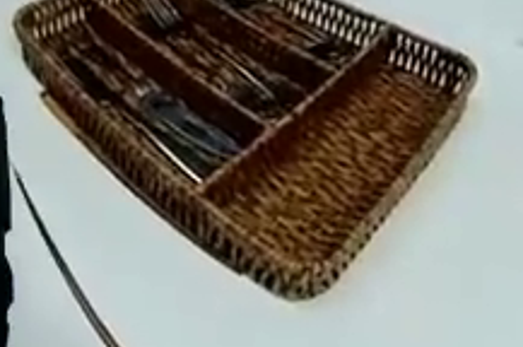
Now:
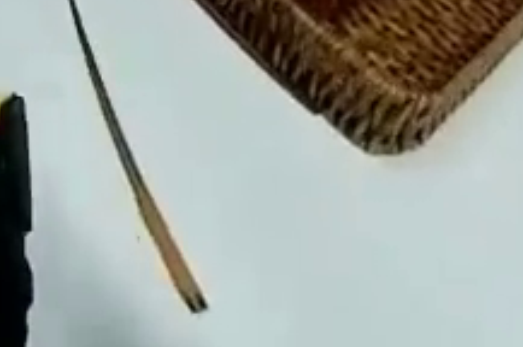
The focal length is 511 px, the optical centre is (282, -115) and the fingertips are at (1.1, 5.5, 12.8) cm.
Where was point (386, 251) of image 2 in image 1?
out of view
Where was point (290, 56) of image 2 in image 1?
[211, 232]
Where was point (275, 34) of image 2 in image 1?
[196, 217]
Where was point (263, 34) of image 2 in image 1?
[187, 215]
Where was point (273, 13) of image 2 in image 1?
[190, 203]
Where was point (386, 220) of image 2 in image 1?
out of view
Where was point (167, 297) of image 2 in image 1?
out of view
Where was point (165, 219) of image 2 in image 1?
out of view
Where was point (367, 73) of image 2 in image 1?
[271, 252]
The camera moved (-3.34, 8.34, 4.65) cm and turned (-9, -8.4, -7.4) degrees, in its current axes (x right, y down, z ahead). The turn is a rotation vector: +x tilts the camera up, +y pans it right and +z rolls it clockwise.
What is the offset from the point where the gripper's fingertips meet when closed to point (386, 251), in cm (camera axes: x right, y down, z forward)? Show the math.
Match in image 1: out of view, so can't triangulate
Depth ≈ 18.2 cm
Right of the camera ≈ 4.7 cm
Down from the camera ≈ 16.5 cm
Offset = (right, down, depth) - fingertips = (4.7, 16.5, 18.2) - (1.1, 5.5, 12.8) = (3.6, 11.0, 5.4) cm
Is that point where the fingertips would close? no
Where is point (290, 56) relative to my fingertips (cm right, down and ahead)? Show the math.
Match in image 1: (211, 232)
Lens distortion: too large to triangulate
Depth ≈ 26.0 cm
Right of the camera ≈ 0.4 cm
Down from the camera ≈ 9.1 cm
Offset = (right, down, depth) - fingertips = (0.4, 9.1, 26.0) - (1.1, 5.5, 12.8) = (-0.7, 3.6, 13.2) cm
Is that point where the fingertips would close? no
